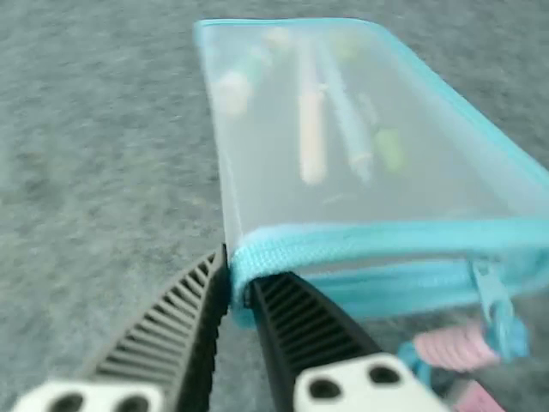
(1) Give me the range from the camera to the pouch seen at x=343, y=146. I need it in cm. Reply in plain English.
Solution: Approximately 20.3 cm.
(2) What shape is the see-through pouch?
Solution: The pouch is roughly rectangular and flat.
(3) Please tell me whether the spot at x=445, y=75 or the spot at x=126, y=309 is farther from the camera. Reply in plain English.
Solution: The spot at x=445, y=75 is further.
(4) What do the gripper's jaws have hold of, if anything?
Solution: The jaws are at the corner of a translucent zippered pouch.
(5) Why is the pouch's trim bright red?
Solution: It isn't red; the trim is light blue.
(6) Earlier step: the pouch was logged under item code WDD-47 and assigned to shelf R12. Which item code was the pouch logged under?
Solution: WDD-47
